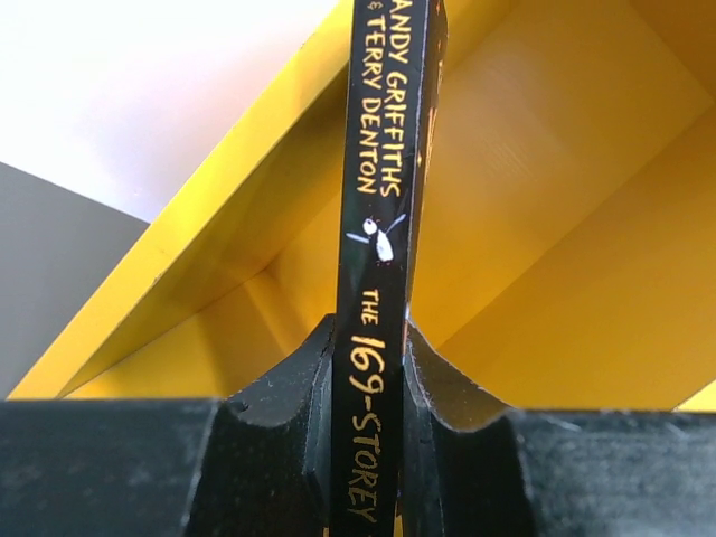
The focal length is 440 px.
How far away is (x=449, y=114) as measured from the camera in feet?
1.042

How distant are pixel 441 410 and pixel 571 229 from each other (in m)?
0.289

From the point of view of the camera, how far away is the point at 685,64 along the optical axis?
295 millimetres

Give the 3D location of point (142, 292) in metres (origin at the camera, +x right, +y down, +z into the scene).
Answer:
(-0.064, 0.007, 0.126)

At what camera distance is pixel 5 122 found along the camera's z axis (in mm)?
241

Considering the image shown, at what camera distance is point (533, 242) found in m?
0.327

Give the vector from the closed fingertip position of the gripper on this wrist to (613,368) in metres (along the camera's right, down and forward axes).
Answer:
(0.094, 0.019, 0.015)

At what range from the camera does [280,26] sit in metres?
0.288

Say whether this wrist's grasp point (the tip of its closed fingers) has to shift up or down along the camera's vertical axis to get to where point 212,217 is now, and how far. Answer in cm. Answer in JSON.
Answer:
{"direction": "up", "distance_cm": 3.3}

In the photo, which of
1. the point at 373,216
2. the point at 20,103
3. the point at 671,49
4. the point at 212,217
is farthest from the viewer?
the point at 671,49

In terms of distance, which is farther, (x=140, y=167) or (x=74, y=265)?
(x=140, y=167)

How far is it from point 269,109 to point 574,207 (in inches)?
10.68

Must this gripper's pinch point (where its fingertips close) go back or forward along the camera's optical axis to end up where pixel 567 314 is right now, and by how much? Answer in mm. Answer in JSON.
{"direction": "forward", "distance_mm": 77}

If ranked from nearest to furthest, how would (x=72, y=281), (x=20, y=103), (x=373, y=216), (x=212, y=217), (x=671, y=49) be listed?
(x=373, y=216) < (x=212, y=217) < (x=72, y=281) < (x=20, y=103) < (x=671, y=49)

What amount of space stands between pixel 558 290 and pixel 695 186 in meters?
0.087

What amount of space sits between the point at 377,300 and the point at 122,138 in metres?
0.258

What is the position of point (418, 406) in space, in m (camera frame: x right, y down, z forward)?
(0.010, 0.025, 0.078)

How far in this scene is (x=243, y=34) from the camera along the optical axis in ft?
0.916

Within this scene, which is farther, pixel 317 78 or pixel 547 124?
pixel 547 124

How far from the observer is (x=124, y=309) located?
0.128 m

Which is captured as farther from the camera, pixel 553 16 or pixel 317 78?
pixel 553 16

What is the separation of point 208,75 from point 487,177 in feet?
0.676

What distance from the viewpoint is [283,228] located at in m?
0.252

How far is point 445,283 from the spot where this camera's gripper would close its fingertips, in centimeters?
20.5

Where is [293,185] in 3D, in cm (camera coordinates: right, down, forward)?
(-2.8, -3.4, 17.7)

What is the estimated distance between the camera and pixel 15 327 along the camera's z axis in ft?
0.528

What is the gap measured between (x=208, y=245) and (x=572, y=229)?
0.270 metres
